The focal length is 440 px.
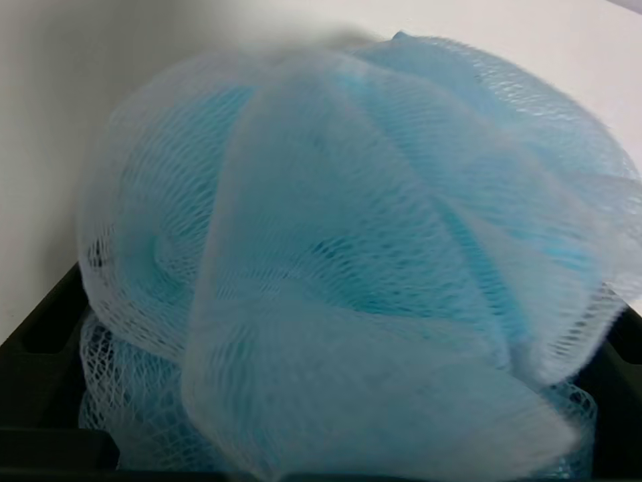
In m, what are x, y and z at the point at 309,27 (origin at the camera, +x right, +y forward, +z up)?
(-0.004, 0.161, 0.079)

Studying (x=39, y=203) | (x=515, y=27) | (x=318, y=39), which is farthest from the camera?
(x=515, y=27)

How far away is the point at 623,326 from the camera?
3.56 inches

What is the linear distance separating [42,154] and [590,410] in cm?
15.9

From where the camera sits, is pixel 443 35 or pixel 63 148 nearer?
pixel 63 148

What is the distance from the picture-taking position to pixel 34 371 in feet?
0.228

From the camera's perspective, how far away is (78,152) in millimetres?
136

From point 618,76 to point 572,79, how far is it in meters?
0.024

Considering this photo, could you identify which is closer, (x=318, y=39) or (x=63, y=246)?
(x=63, y=246)

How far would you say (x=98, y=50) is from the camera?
140 millimetres

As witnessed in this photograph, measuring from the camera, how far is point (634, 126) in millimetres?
200

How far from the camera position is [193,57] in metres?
0.149

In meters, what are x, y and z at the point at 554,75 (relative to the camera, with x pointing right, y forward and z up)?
(0.096, 0.190, 0.069)

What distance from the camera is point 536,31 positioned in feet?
0.619

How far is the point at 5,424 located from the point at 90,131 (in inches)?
4.09

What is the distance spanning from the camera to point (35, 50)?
134mm
